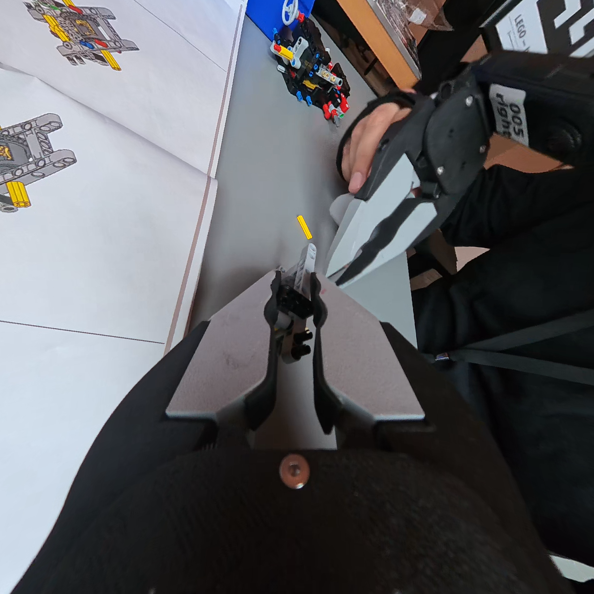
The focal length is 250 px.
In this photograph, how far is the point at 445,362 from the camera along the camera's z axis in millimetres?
320

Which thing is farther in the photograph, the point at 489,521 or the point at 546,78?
the point at 546,78

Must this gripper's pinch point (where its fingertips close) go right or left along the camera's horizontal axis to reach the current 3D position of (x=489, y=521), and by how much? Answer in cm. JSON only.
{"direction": "right", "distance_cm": 3.5}

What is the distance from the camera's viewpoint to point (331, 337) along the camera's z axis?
0.09 m

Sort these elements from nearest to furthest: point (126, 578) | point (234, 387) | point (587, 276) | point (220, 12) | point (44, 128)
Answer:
point (126, 578) → point (234, 387) → point (44, 128) → point (220, 12) → point (587, 276)

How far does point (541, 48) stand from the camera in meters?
0.55

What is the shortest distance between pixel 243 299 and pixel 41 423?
0.09 meters

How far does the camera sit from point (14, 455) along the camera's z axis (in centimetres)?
8.8

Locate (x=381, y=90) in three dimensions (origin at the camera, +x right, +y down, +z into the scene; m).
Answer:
(0.189, -0.462, 0.557)

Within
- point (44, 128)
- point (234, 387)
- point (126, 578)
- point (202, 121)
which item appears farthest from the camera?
point (202, 121)

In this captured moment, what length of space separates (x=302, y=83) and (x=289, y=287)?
305 mm

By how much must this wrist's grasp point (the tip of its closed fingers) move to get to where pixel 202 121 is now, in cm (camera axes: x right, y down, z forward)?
(-7.2, -11.8, 3.7)

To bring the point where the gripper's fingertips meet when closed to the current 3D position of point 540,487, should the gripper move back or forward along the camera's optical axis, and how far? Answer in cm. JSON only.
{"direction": "forward", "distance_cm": 9.8}

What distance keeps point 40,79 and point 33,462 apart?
6.78 inches

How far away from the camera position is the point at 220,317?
0.10 m

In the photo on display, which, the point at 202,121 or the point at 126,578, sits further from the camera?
the point at 202,121

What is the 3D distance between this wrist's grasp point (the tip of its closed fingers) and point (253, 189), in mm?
100

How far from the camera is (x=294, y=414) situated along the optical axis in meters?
0.17

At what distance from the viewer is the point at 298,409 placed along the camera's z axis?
0.563 feet

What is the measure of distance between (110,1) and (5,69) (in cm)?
11.3

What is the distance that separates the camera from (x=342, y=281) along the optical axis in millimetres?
208

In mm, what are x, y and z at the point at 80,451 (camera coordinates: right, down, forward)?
(-85, 60, 97)

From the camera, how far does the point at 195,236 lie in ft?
0.47

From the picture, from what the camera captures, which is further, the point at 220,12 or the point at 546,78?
the point at 220,12

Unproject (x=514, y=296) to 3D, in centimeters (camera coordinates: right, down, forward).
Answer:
(26.9, -0.1, 30.8)

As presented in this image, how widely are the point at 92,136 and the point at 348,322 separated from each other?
0.521 feet

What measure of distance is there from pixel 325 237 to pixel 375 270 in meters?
0.08
